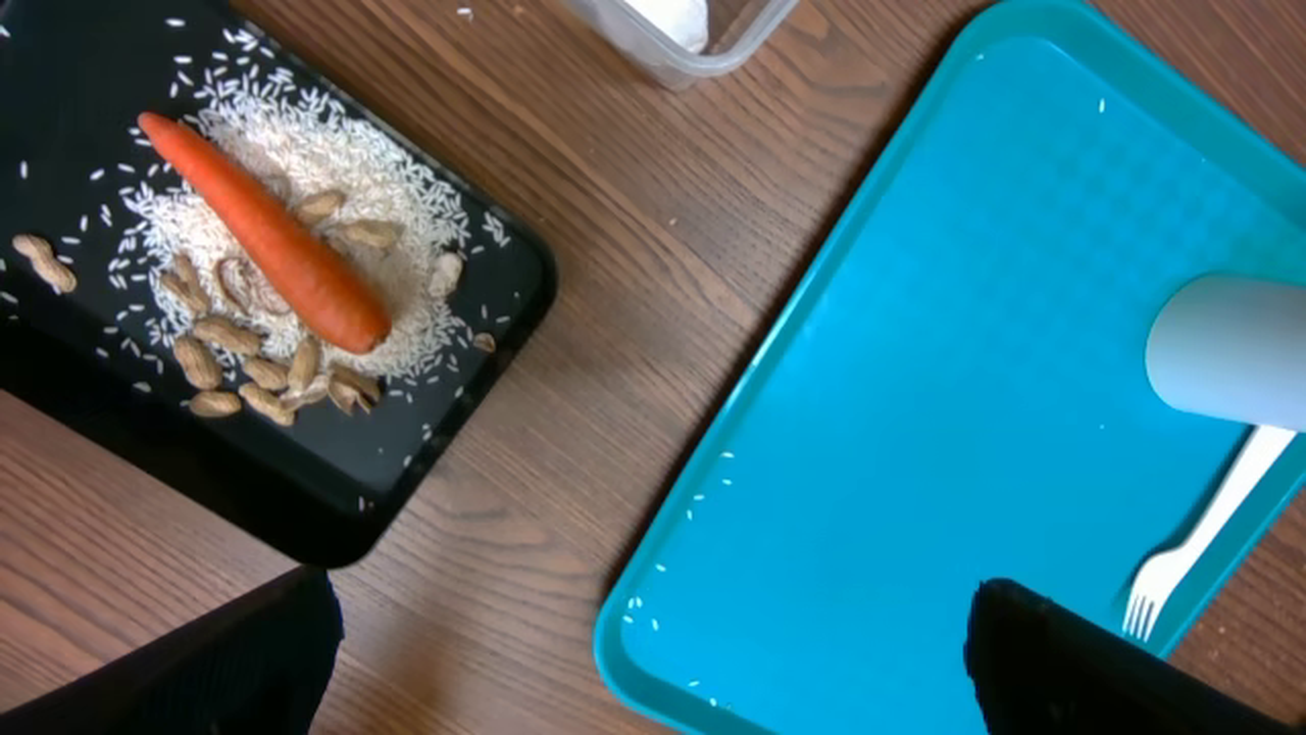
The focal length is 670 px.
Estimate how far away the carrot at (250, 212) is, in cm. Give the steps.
True span ≈ 13.3 cm
Edge pixels: (160, 117), (375, 346)
Span in the image = sqrt((375 - 160)^2 + (346 - 117)^2) = 314 px
Distance = focal length * true span / span in the image = 670 * 13.3 / 314 = 28.4 cm
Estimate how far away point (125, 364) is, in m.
0.308
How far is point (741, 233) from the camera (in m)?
0.323
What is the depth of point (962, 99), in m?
0.316
